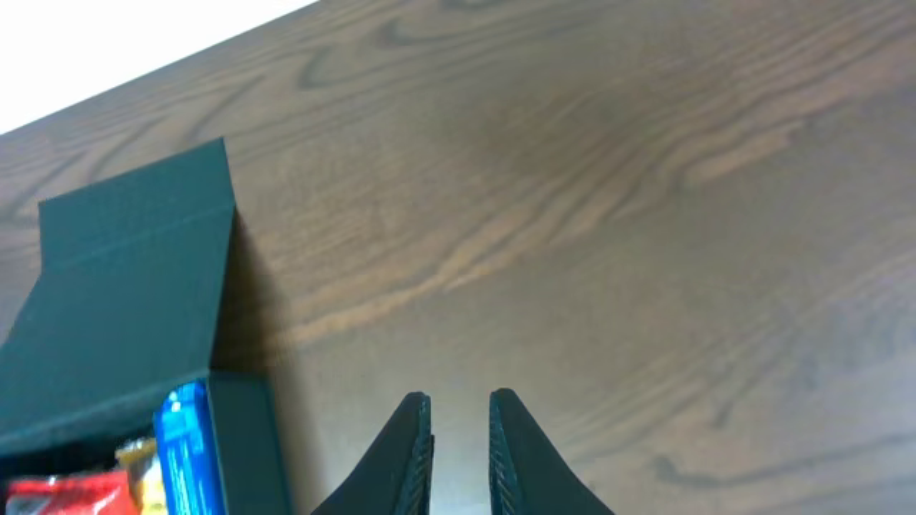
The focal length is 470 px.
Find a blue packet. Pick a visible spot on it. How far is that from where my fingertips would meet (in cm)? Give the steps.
Where the fingertips would meet: pixel (452, 425), depth ≈ 9.5 cm
Blue packet: pixel (182, 422), depth ≈ 31.1 cm
Ahead = object depth - fingertip depth = 31.1 - 9.5 = 21.6 cm
Right of the fingertips ≈ -18.3 cm
Down from the fingertips ≈ 7.8 cm
Straight-line distance = √(ahead² + right² + down²) = √(21.6² + (-18.3)² + 7.8²) = 29.4 cm
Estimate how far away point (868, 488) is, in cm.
32.3
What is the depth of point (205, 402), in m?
0.320
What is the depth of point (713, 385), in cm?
35.1
